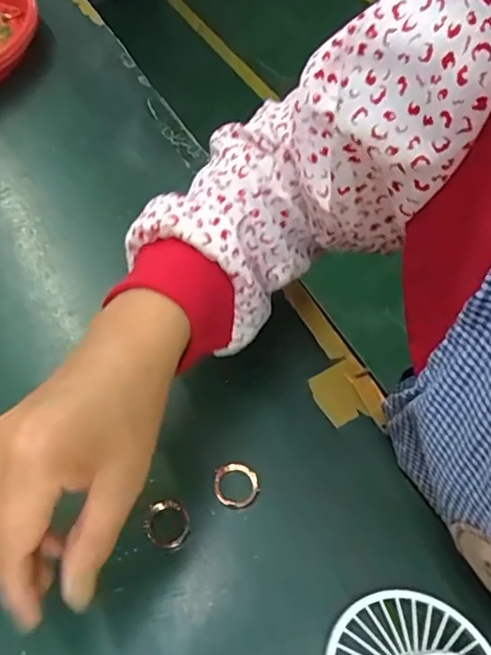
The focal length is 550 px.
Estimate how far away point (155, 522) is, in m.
0.342
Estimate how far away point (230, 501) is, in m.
0.350
